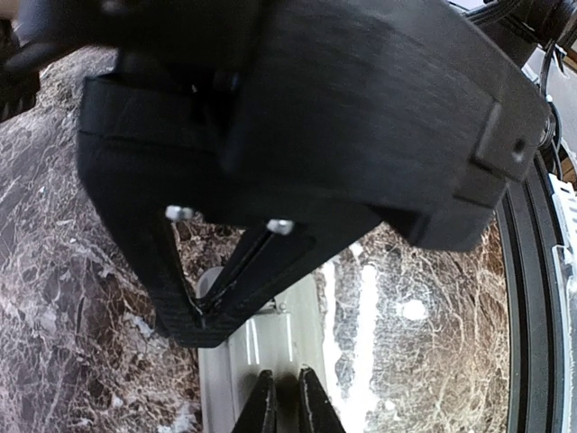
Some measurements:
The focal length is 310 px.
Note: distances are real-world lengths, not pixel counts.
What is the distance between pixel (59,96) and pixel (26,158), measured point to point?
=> about 58 millimetres
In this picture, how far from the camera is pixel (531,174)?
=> about 195 millimetres
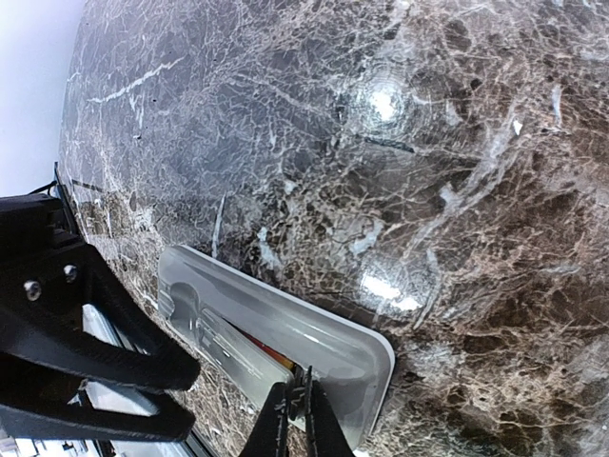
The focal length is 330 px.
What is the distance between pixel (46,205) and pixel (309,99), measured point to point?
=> about 115 millimetres
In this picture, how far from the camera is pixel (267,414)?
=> about 72 millimetres
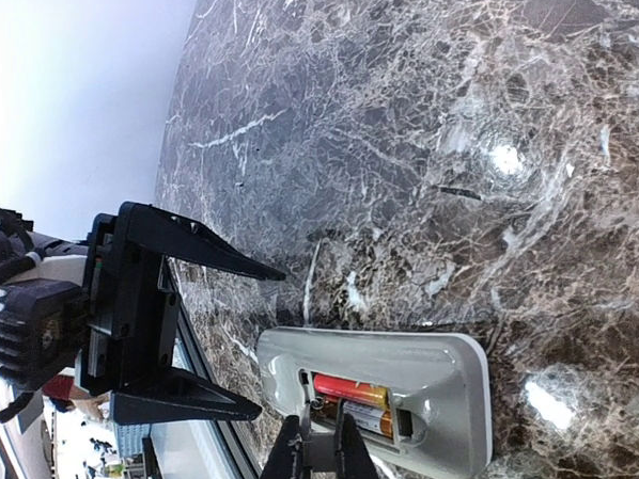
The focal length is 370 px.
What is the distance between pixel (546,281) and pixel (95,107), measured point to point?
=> about 791 millimetres
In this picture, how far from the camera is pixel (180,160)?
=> about 492 millimetres
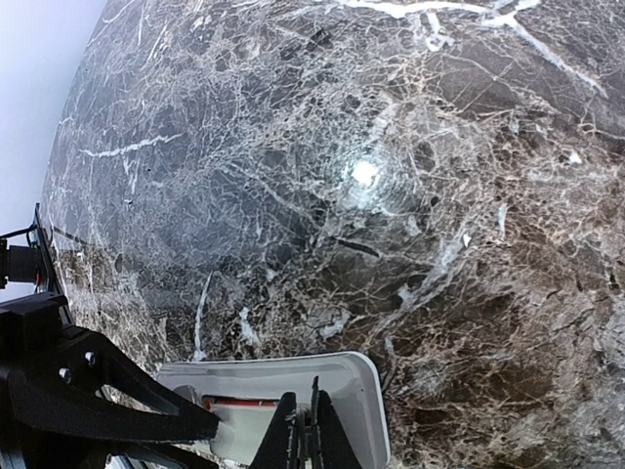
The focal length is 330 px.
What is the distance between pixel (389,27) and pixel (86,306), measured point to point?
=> about 353 millimetres
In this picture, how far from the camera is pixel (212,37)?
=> about 197 millimetres
